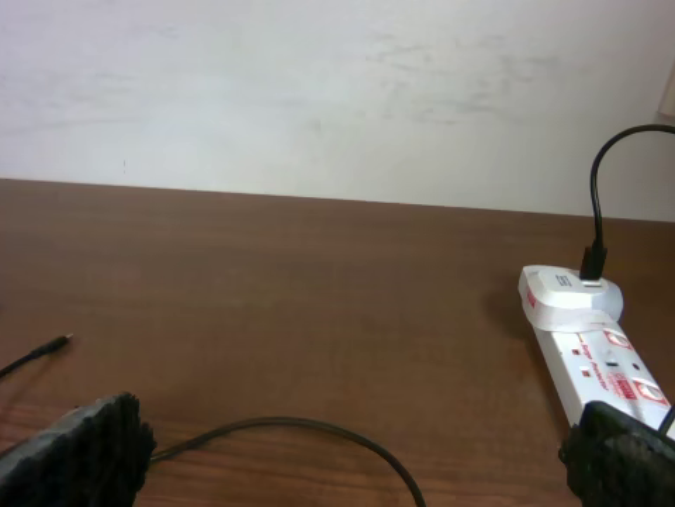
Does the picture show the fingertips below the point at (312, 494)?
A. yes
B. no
B. no

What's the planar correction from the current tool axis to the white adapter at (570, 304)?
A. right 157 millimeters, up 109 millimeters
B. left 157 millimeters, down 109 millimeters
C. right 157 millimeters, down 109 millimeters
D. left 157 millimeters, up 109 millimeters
C. right 157 millimeters, down 109 millimeters

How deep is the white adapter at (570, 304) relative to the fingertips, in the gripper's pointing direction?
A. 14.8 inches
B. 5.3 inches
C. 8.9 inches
C. 8.9 inches

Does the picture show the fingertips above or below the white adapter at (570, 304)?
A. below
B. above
A. below

